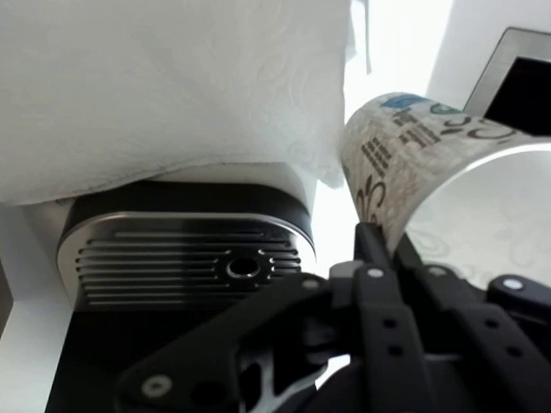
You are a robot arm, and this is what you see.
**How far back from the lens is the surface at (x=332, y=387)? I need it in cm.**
~8.8 centimeters

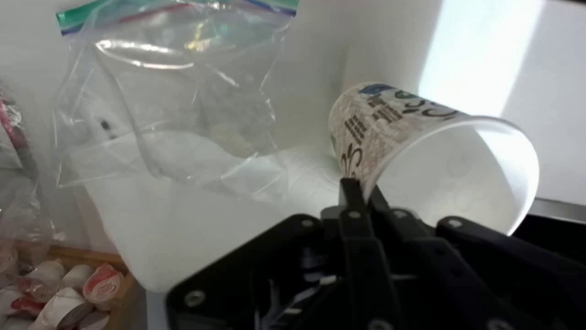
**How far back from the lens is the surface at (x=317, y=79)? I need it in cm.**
~25.4 centimeters

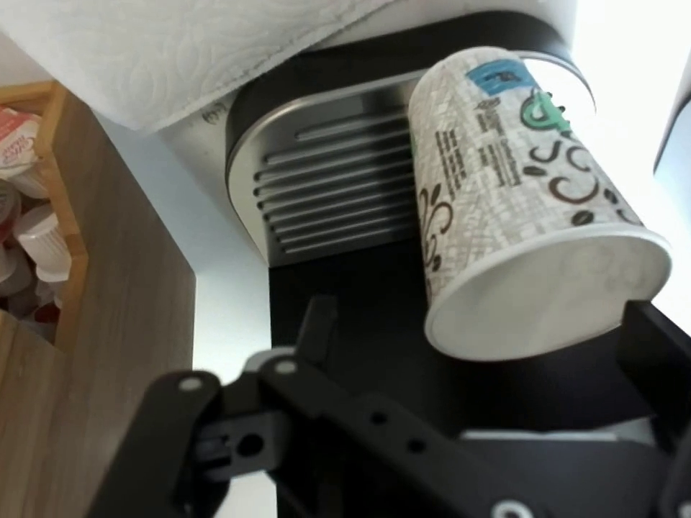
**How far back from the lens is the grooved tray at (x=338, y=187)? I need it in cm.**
~28.7 centimeters

